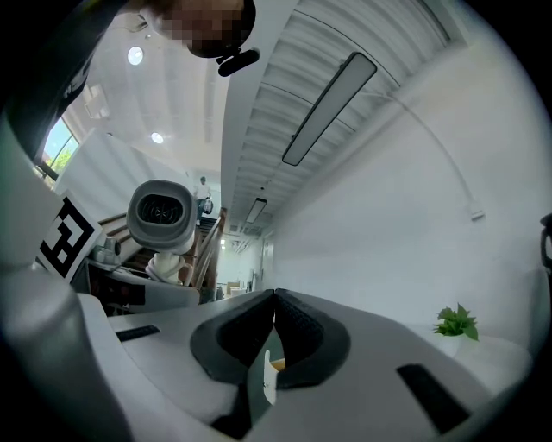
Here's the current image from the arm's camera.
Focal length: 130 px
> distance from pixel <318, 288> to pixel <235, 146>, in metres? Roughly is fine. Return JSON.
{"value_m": 2.11}
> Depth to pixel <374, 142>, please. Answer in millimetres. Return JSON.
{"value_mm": 1031}
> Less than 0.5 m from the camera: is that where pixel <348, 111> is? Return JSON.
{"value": false}
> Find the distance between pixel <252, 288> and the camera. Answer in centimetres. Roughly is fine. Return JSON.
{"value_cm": 365}
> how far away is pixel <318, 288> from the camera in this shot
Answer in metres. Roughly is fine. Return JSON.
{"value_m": 1.43}
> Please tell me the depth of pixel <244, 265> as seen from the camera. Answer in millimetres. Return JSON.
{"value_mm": 4377}
